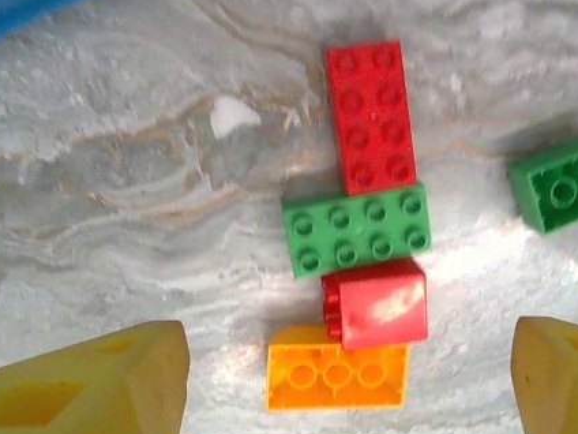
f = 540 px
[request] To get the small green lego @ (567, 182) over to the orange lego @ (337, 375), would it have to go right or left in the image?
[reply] left
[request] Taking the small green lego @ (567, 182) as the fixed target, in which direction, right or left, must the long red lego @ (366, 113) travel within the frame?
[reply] right
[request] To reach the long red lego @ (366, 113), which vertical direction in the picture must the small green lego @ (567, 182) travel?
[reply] up
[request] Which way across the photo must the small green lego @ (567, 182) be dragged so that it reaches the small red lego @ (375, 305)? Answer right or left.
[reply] left
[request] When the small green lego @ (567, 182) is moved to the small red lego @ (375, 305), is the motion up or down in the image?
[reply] down
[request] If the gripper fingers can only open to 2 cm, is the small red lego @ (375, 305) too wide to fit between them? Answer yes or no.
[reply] yes
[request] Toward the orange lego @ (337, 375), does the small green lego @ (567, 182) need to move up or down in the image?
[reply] down
